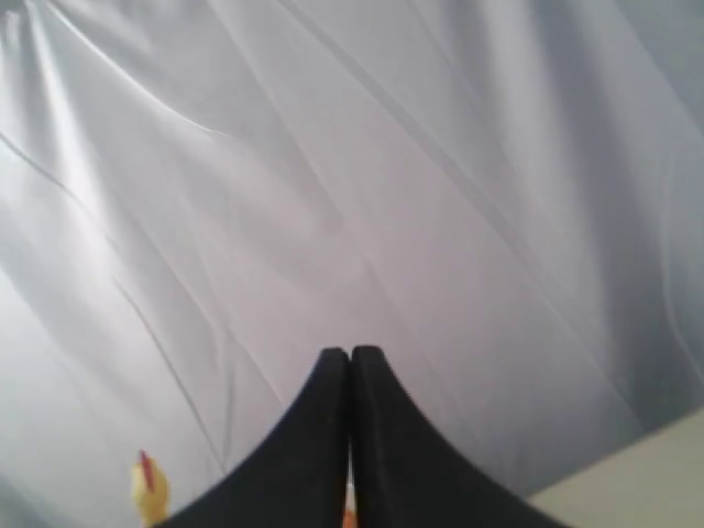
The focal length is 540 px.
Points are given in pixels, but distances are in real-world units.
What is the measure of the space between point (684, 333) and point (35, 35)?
1125mm

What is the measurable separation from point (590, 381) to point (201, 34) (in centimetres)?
81.7

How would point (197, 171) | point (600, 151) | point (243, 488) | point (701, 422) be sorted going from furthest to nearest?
point (197, 171)
point (600, 151)
point (701, 422)
point (243, 488)

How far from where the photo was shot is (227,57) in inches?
33.93

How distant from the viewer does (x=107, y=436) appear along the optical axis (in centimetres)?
95.0

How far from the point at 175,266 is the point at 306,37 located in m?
0.425

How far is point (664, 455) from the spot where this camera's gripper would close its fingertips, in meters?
0.729

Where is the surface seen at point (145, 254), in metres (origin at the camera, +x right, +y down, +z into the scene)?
(-0.341, 0.022, 0.909)

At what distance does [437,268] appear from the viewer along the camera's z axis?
2.797ft

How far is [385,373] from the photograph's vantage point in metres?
0.101

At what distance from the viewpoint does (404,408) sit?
89mm

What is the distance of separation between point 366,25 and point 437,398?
0.594 metres

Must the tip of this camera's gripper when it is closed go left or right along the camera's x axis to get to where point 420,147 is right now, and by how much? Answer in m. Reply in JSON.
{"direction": "right", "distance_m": 0.107}

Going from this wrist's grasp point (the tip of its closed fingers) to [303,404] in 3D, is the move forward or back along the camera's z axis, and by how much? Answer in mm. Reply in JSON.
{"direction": "back", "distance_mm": 30}

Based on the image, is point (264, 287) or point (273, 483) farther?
point (264, 287)

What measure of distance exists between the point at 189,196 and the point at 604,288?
669mm

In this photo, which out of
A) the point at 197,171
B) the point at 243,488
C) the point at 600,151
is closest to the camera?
the point at 243,488

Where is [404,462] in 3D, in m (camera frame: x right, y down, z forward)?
(0.007, 0.030, 0.073)

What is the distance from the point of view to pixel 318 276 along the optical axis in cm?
87.5

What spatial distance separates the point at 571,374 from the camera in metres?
0.850

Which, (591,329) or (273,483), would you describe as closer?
(273,483)

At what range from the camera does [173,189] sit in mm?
893

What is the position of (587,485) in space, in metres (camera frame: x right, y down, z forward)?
(0.310, 0.319, 0.714)

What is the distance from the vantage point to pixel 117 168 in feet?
2.969

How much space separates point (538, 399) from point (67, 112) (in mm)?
889

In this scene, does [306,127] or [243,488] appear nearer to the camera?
[243,488]

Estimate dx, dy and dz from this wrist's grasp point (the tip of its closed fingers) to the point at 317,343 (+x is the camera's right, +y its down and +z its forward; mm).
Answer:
(-55, 134, 767)
